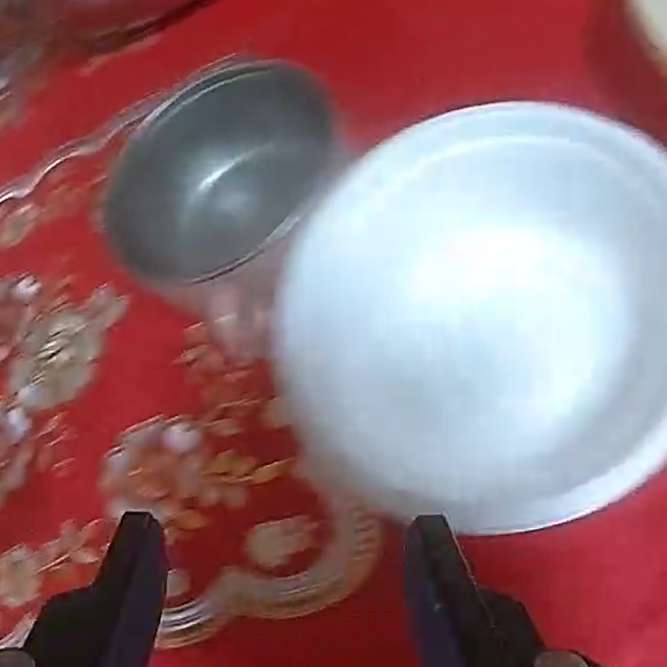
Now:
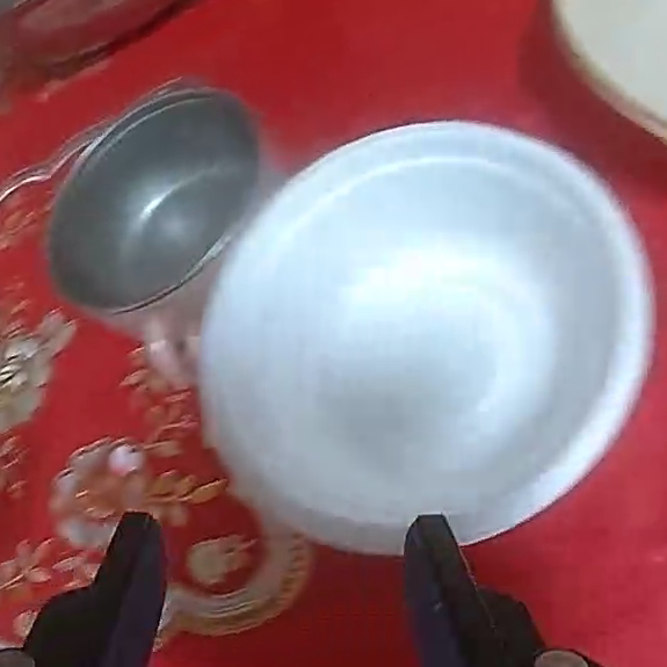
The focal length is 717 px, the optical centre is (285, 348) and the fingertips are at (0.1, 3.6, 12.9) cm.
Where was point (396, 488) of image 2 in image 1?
[473, 470]
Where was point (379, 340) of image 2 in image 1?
[457, 320]
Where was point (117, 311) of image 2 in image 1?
[181, 283]
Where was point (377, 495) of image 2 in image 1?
[454, 477]
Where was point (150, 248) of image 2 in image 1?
[209, 221]
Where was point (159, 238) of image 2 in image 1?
[217, 211]
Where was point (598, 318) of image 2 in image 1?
out of view
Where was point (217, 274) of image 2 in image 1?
[289, 248]
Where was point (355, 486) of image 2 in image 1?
[433, 467]
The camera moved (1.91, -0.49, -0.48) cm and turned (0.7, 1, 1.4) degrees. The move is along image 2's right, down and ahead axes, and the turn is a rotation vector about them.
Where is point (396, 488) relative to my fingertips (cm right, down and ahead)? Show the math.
In image 1: (473, 470)
Lens distortion: small
With the camera's turn undone = (473, 470) rotated by (-0.7, -1, -1.4) degrees = (463, 474)
Shift in x = 463 − 396 = 67 px
Pixels from centre = 463 − 285 = 178 px
Depth = (focal length × move right − pixels from centre × move ahead) / shift = (717 × 1.91 − 178 × (-0.48)) / 67 = (1369.47 − (-85.44)) / 67 = 1454.91 / 67 = 21.7 cm
Right of the camera = (x − centre x) × depth / focal length = (396 − 285) × 21.7 / 717 = 3.4 cm
Down from the camera = (y − centre y) × depth / focal length = (488 − 348) × 21.7 / 717 = 4.2 cm
Offset = (right, down, depth) − fingertips = (3.4, 4.2, 21.7) − (0.1, 3.6, 12.9) = (3.3, 0.6, 8.8) cm
Between the fingers? no
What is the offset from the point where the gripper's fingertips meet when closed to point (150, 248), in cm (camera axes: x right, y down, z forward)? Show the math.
In image 1: (209, 221)
Lens distortion: small
With the camera's turn undone = (209, 221) rotated by (-0.7, -1, -1.4) degrees = (194, 232)
Shift in x = 194 − 150 = 44 px
Pixels from centre = 194 − 285 = -91 px
Depth = (focal length × move right − pixels from centre × move ahead) / shift = (717 × 1.91 − (-91) × (-0.48)) / 44 = (1369.47 − 43.68) / 44 = 1325.79 / 44 = 30.1 cm
Right of the camera = (x − centre x) × depth / focal length = (150 − 285) × 30.1 / 717 = -5.7 cm
Down from the camera = (y − centre y) × depth / focal length = (248 − 348) × 30.1 / 717 = -4.2 cm
Offset = (right, down, depth) − fingertips = (-5.7, -4.2, 30.1) − (0.1, 3.6, 12.9) = (-5.8, -7.8, 17.2) cm
Between the fingers? no
